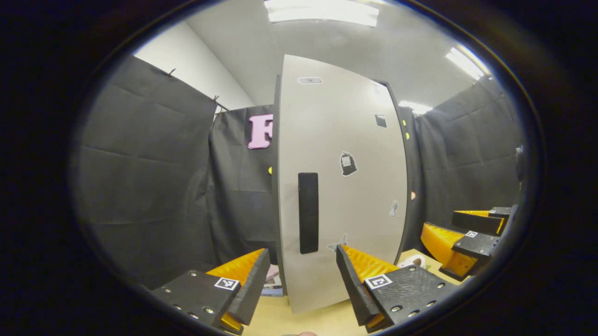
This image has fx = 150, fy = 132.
**As seen in the photo, which lies farther from the camera: the point at (218, 245) or the point at (181, 214)? Answer in a sentence.**
The point at (218, 245) is further away.

**What's the distance to the point at (258, 118) from the camera position? Tell me briefly.**
Looks like 119.2cm.

**When you look at this photo, can you tell me which of the two, the point at (232, 77) or the point at (203, 100), is positioned farther away from the camera that took it? Answer in a sentence.**
It would be the point at (232, 77).

**What distance is the point at (225, 138) from the camera at? Tell me briefly.**
Looks like 113.7cm.

**Find the depth of the point at (412, 206). Tell me briefly.**
81.2cm.

